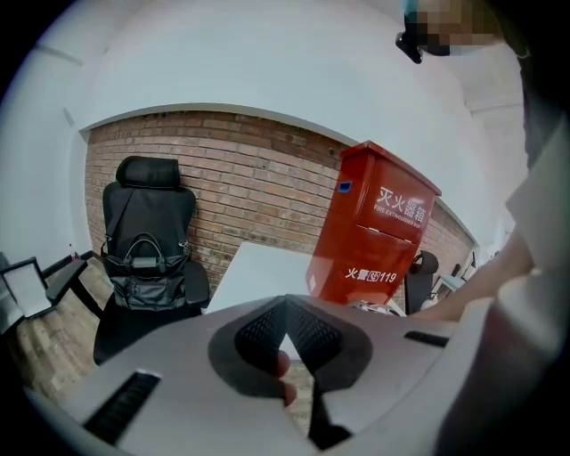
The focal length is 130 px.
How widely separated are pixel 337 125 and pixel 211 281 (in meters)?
1.235

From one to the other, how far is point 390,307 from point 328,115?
78.2 centimetres

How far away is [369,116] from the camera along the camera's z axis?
0.503 meters

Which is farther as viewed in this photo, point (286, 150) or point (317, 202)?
point (317, 202)

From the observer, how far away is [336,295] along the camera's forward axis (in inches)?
15.67

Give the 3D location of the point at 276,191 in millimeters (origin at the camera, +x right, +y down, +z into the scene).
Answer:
(-37, -208, 734)

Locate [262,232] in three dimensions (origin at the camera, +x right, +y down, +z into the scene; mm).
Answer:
(-125, 22, 796)

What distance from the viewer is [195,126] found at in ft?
1.934

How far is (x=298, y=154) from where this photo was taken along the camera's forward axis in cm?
68.2

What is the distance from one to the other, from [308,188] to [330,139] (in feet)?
1.040

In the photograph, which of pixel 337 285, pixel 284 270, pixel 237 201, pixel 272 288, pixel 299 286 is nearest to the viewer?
pixel 337 285

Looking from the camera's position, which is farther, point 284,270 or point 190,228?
point 190,228

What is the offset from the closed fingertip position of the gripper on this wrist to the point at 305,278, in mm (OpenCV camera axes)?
(92, 177, 482)

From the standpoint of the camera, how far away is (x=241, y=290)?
42.8 centimetres

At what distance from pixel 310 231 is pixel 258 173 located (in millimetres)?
453

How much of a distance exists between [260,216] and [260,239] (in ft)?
0.453

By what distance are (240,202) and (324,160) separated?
0.532 metres

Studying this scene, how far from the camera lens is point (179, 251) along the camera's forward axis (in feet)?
1.990

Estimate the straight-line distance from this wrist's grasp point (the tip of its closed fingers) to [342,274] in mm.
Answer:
330

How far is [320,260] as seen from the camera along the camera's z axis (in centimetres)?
47.1

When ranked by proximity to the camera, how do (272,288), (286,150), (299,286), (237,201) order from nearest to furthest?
(272,288) → (299,286) → (286,150) → (237,201)

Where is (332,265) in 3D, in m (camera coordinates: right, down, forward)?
(0.144, 0.110, 0.372)

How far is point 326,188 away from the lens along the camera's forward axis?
2.440 ft

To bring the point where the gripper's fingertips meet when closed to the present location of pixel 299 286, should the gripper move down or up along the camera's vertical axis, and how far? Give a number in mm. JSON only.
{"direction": "down", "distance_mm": 188}

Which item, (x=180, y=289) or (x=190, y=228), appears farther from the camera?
(x=190, y=228)

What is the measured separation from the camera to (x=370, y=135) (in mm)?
535

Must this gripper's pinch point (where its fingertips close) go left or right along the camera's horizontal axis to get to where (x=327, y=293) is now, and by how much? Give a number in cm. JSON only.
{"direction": "right", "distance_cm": 13.3}
